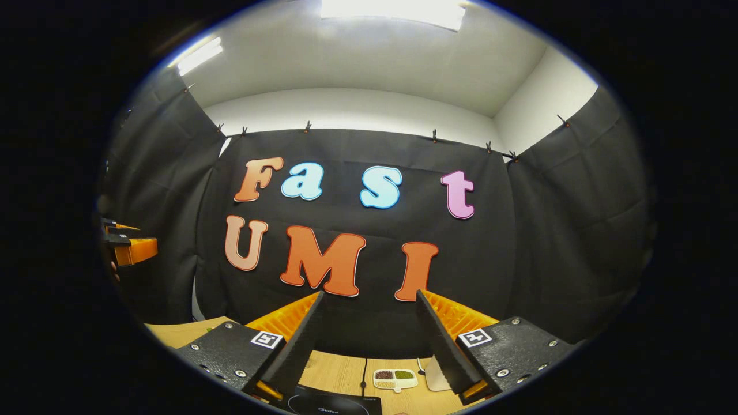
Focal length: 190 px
estimated depth of pixel (525, 173) = 0.666 m
estimated depth of pixel (281, 106) = 1.601 m
estimated depth of pixel (438, 223) = 0.700 m
estimated depth of pixel (511, 182) = 0.750 m
estimated depth of pixel (224, 257) = 0.662 m
estimated depth of pixel (321, 278) = 0.637 m
